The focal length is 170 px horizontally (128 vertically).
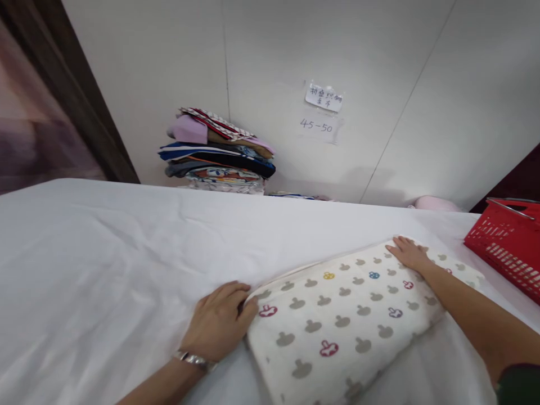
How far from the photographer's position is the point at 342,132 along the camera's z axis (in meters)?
1.04

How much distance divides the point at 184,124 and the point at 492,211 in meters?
1.20

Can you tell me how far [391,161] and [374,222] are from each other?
939 millimetres

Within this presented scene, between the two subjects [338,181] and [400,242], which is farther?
[338,181]

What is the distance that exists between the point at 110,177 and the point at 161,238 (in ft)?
4.47

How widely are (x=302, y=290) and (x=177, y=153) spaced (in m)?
0.87

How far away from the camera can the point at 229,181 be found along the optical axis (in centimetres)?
94.5

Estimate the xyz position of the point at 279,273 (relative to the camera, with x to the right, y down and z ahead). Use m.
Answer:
(0.025, 0.216, 0.414)

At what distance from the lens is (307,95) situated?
921 mm

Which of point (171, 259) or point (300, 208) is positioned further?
point (300, 208)

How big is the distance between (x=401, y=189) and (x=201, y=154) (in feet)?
5.08

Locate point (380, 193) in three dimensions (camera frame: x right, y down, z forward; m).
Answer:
(0.909, -0.099, 1.258)

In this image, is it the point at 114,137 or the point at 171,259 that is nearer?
the point at 171,259

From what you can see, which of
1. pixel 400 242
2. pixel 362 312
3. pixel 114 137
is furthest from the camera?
pixel 114 137

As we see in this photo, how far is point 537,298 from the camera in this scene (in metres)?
0.26

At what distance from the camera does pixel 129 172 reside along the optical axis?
1.66 metres

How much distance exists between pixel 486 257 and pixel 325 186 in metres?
1.04

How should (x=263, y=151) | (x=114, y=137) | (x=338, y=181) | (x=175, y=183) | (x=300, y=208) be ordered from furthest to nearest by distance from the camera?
(x=114, y=137) > (x=338, y=181) > (x=175, y=183) > (x=263, y=151) > (x=300, y=208)

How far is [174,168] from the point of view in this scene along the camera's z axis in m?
0.92

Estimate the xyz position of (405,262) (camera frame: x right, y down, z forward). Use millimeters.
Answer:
(356, 217, 383)

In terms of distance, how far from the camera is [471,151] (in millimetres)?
1070

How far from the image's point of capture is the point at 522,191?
1.05 metres

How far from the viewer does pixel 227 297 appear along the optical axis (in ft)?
1.06
